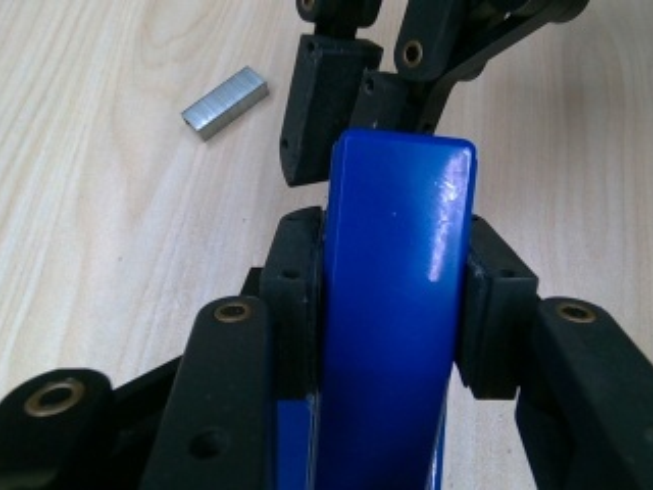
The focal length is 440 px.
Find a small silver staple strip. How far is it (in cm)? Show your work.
Location: (241, 90)
Edges: (193, 127), (260, 77)
Apparent size = √((260 − 193)² + (127 − 77)²) = 84 px
Physical size ≈ 3.5 cm
Distance from the camera = focal length × physical size / apparent size = 440 × 3.5 / 84 = 18.3 cm
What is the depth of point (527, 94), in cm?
19.1
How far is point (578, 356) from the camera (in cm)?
6.1
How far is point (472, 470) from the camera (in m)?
0.14
